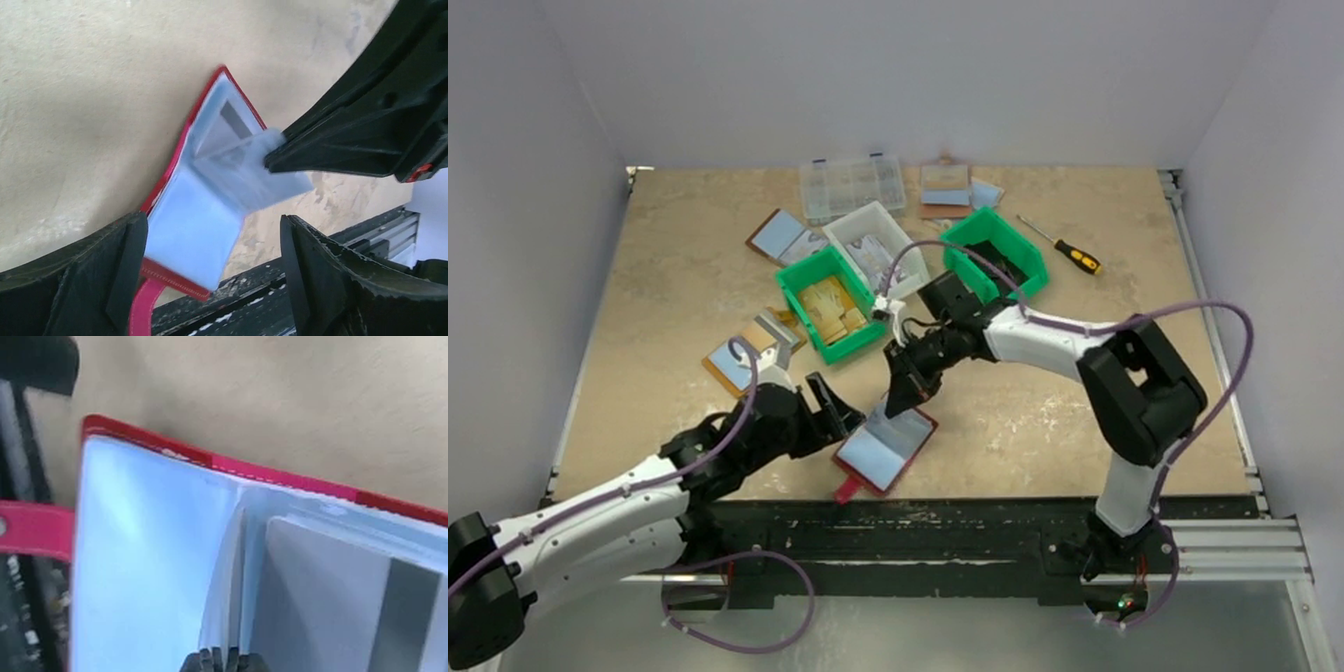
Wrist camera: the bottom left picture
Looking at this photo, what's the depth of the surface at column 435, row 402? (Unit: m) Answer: Approx. 0.18 metres.
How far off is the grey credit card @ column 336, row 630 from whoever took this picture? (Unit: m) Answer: Approx. 0.18 metres.
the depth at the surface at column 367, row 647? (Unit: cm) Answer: Approx. 17 centimetres.
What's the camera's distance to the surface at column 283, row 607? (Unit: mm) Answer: Approx. 183 millimetres.
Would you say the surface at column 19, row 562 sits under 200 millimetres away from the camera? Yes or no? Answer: No.
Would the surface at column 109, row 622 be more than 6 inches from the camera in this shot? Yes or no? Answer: Yes.
